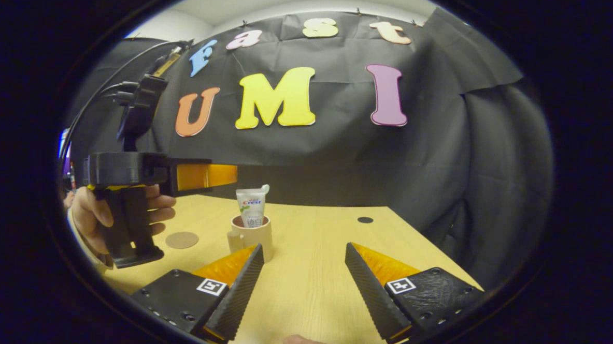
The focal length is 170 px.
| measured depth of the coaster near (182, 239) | 30.6 cm |
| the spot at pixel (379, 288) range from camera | 6.4 cm |
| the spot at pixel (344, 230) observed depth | 44.4 cm |
